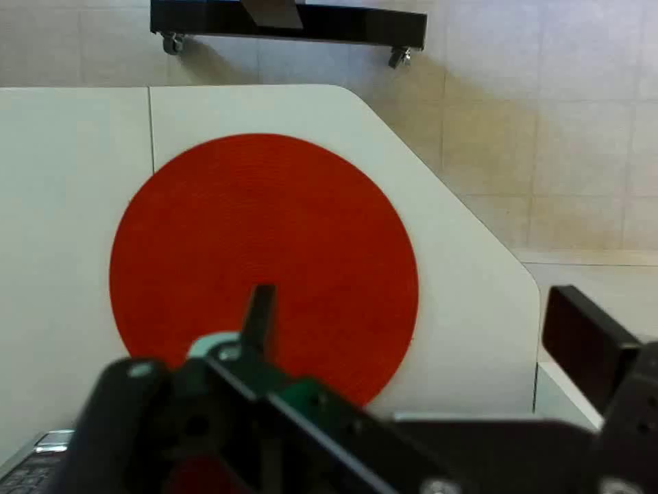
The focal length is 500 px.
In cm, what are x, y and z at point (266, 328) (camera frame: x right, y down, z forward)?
(-1.6, 2.1, 12.9)

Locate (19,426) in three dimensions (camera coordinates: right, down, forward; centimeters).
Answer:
(-40.7, 23.6, 65.2)

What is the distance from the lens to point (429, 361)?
60.6 centimetres

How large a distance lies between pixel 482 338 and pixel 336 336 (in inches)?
6.82

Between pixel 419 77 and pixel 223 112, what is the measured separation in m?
0.887

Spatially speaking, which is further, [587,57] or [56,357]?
[587,57]

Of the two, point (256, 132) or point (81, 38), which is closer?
point (256, 132)

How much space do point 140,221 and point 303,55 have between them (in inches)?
35.23

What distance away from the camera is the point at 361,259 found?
22.99 inches

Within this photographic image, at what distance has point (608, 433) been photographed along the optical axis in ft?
0.274

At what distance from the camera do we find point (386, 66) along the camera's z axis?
1325 millimetres

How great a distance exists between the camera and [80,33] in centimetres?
134.8

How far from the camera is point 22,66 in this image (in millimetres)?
1371

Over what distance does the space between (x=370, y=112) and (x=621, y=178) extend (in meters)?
1.062

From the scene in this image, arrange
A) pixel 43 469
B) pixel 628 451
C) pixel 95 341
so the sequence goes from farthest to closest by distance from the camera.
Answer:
pixel 95 341
pixel 43 469
pixel 628 451

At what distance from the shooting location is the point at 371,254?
1.911 ft

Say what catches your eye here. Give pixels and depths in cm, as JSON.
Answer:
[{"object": "microwave", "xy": [27, 470], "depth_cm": 52.5}]

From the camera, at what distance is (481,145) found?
1.341 metres
